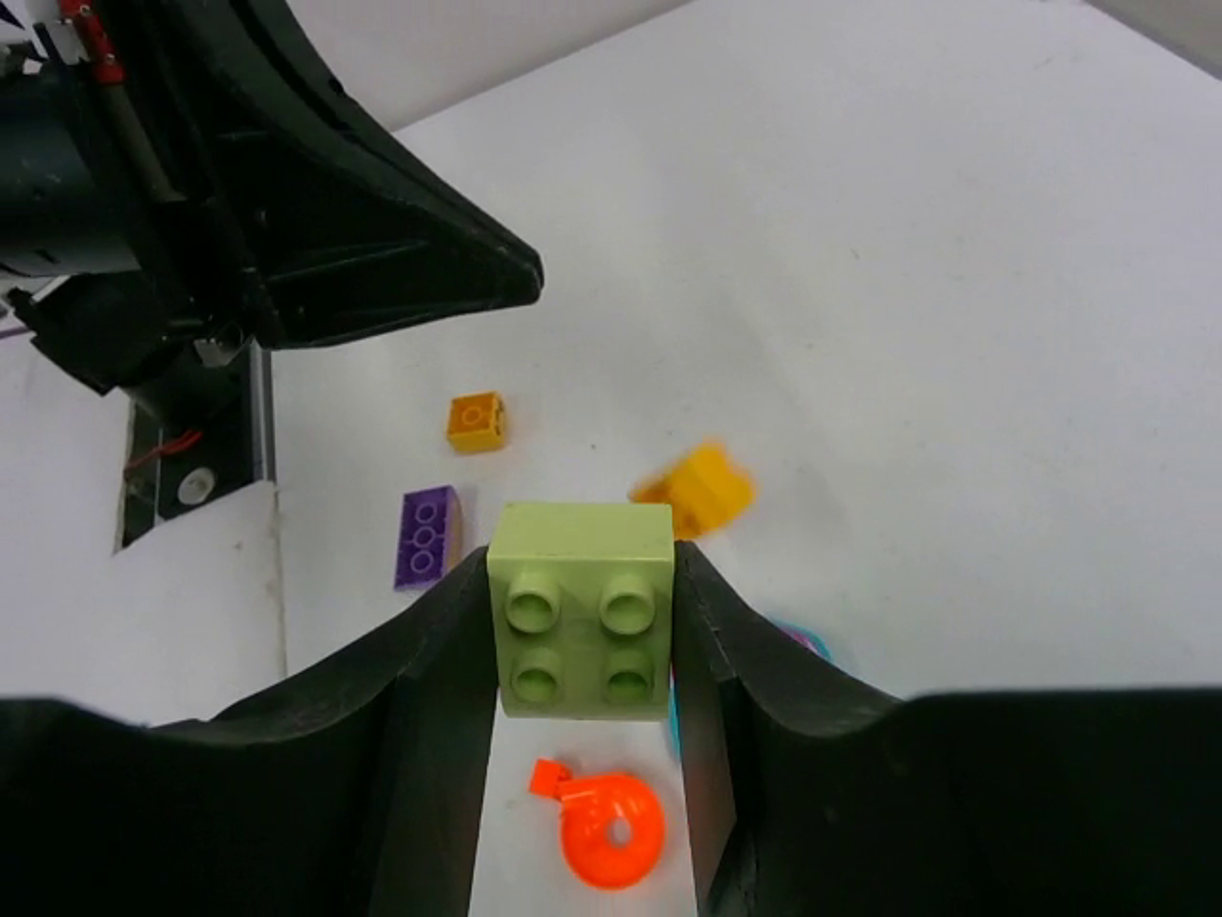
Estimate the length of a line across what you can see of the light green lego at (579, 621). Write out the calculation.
True size ≈ 3.9 cm
Endpoints: (578, 716), (581, 504)
Apparent size = √((581 − 578)² + (716 − 504)²) = 212 px
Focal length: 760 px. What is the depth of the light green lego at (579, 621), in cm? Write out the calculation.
Distance = focal length × true size ÷ apparent size = 760 × 3.9 ÷ 212 = 14.0 cm
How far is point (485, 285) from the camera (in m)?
0.23
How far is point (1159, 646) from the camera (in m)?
0.33
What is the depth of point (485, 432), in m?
0.47
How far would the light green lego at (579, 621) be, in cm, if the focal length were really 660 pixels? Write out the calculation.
Distance = focal length × true size ÷ apparent size = 660 × 3.9 ÷ 212 = 12.1 cm
